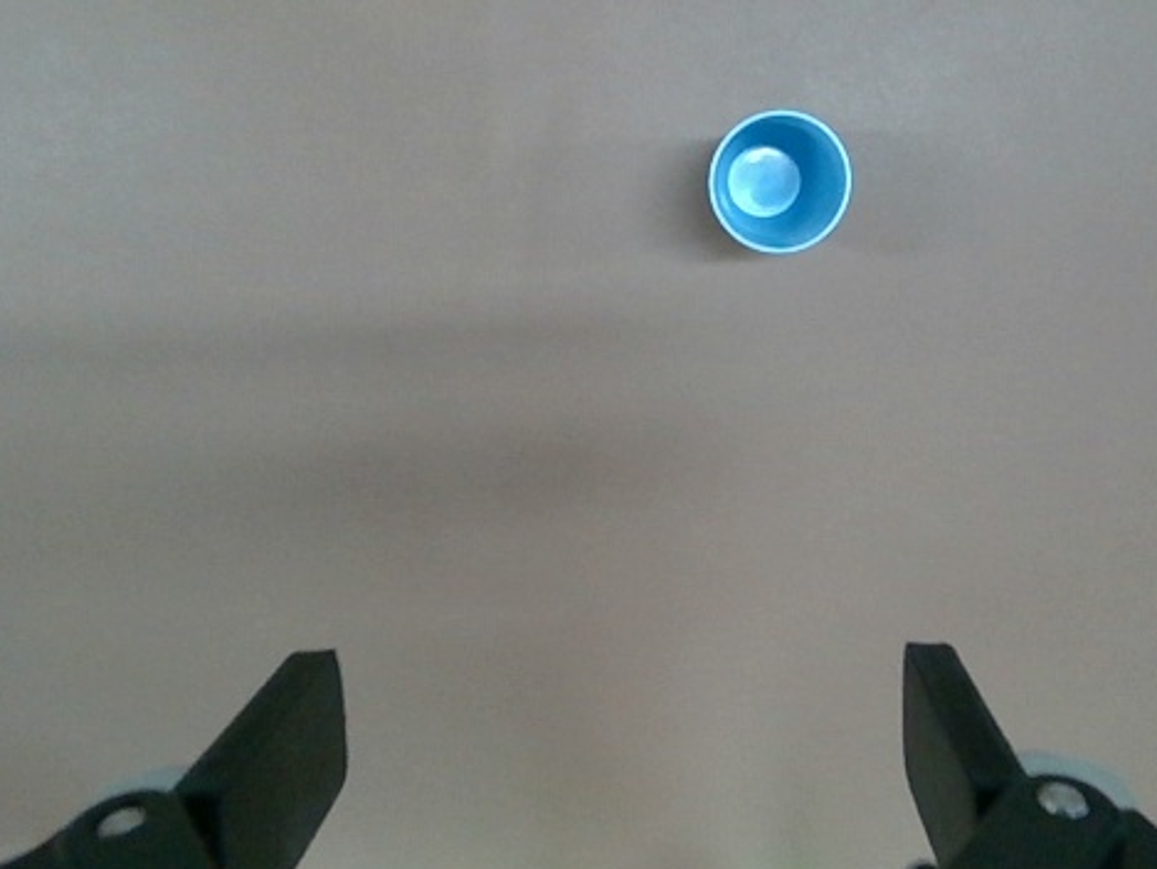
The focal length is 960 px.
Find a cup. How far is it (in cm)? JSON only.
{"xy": [778, 183], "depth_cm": 62.5}
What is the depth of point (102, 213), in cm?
63.7
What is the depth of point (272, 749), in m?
0.125
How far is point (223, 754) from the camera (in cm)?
11.7
